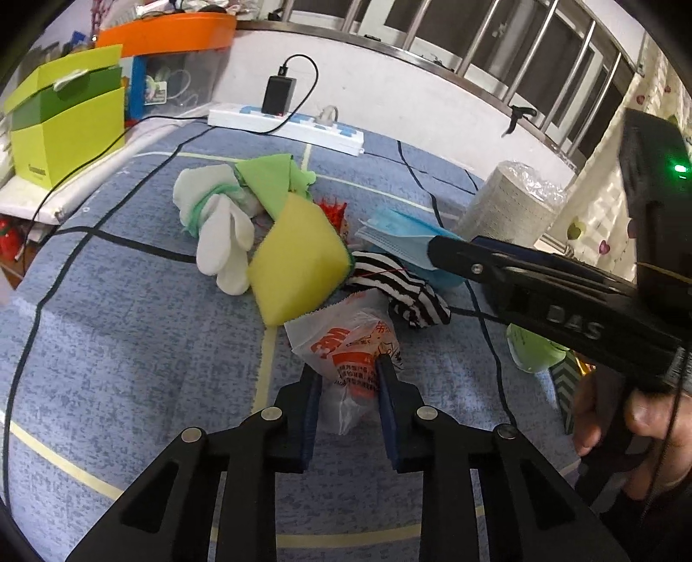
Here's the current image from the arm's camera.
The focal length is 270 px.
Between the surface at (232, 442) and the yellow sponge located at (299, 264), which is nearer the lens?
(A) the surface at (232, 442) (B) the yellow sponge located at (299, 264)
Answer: A
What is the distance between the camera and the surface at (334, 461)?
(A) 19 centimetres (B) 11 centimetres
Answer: B
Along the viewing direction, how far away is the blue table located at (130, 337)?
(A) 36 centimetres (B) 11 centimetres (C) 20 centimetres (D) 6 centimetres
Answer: B
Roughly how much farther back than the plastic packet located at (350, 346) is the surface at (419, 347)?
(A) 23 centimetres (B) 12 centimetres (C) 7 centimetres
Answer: C
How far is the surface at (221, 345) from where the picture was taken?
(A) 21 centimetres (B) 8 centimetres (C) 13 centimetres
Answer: C
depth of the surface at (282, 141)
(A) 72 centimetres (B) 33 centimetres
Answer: B
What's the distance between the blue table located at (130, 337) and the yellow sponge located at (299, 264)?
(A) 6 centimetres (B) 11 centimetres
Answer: B
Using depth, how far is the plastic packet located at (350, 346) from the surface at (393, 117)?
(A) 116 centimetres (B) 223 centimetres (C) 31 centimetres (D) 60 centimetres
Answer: D
